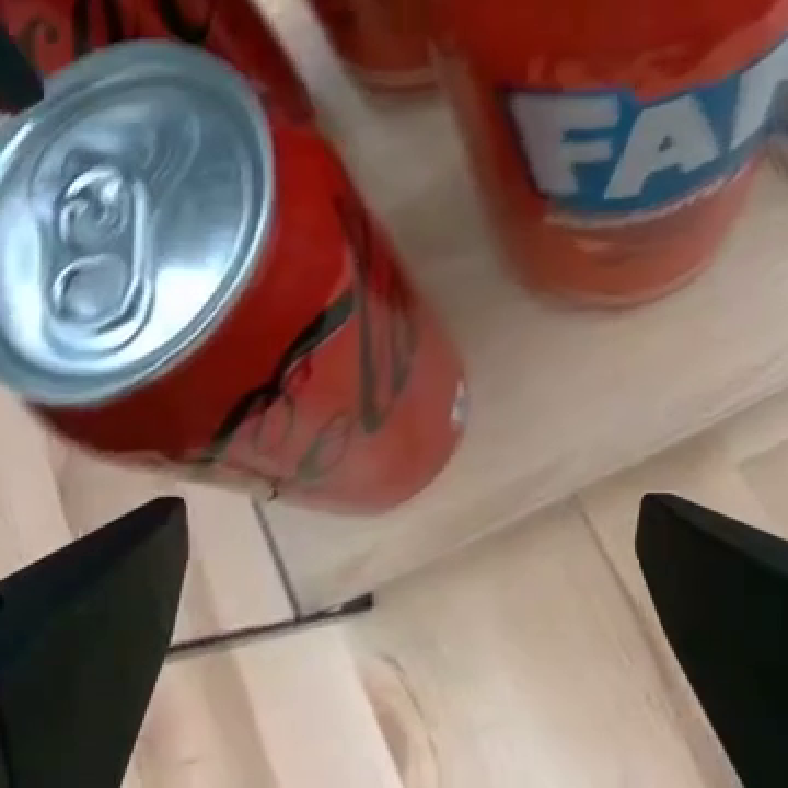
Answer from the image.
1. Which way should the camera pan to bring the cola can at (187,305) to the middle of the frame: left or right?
Left.
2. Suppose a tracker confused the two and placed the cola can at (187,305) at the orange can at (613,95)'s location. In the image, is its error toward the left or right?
Right.
